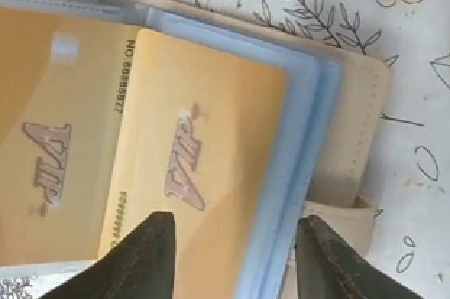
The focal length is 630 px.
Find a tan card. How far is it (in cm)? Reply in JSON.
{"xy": [49, 58], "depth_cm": 18.5}
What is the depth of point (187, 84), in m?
0.196
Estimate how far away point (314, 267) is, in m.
0.113
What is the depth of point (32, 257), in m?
0.207
